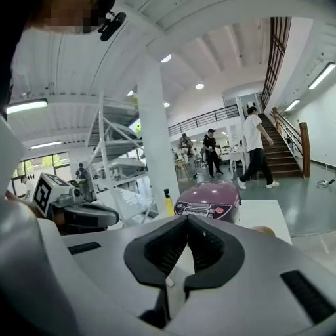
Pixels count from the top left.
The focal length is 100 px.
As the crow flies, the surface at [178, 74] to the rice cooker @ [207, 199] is 7.42 m.
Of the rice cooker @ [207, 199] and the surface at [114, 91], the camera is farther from the surface at [114, 91].
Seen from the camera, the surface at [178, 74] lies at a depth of 4.82 m.
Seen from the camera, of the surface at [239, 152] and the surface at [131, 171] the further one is the surface at [239, 152].
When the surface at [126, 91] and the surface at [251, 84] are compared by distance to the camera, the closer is the surface at [126, 91].
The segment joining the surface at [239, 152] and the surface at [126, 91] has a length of 2.99 m.
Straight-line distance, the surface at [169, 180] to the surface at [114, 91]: 2.20 m.
